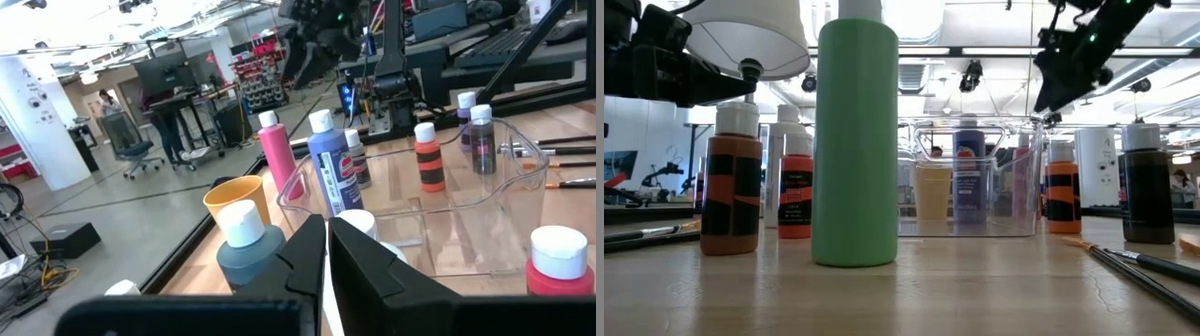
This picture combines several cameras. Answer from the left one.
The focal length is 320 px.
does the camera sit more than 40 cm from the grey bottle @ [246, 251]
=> No.
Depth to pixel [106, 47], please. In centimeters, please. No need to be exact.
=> 432 cm.
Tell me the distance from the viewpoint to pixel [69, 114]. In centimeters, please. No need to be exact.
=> 426 cm.
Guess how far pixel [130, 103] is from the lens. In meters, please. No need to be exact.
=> 4.48 m.
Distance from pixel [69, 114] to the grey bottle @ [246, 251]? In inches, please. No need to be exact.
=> 201 in.
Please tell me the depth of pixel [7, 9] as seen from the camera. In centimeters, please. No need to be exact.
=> 372 cm.
